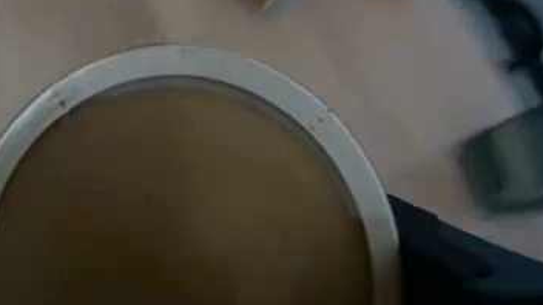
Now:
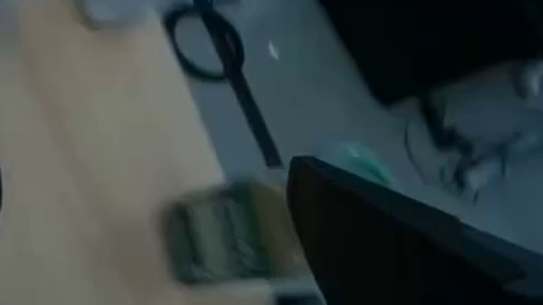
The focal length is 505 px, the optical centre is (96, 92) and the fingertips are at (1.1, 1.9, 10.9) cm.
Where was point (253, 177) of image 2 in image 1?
out of view
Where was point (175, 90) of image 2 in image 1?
[462, 39]
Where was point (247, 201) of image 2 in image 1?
out of view
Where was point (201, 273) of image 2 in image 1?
[510, 198]
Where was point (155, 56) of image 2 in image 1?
[443, 10]
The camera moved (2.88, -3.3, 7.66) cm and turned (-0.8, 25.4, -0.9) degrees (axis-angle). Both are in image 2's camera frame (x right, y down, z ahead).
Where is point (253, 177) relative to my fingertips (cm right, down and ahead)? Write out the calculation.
In image 1: out of view, so can't triangulate
Estimated depth ≈ 20.0 cm
Right of the camera = (x − centre x) × depth / focal length = (253 − 96) × 20.0 / 505 = 6.2 cm
Down from the camera = (y − centre y) × depth / focal length = (177 − 92) × 20.0 / 505 = 3.4 cm
From the fingertips = (right, down, depth) − fingertips = (6.2, 3.4, 20.0) − (1.1, 1.9, 10.9) = (5.1, 1.5, 9.1) cm
Is that point where the fingertips would close? no
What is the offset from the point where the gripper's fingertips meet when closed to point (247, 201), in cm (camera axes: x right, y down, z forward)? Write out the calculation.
In image 1: out of view, so can't triangulate
Estimated depth ≈ 20.2 cm
Right of the camera = (x − centre x) × depth / focal length = (247 − 96) × 20.2 / 505 = 6.0 cm
Down from the camera = (y − centre y) × depth / focal length = (201 − 92) × 20.2 / 505 = 4.4 cm
From the fingertips = (right, down, depth) − fingertips = (6.0, 4.4, 20.2) − (1.1, 1.9, 10.9) = (4.9, 2.5, 9.3) cm
Is that point where the fingertips would close? no
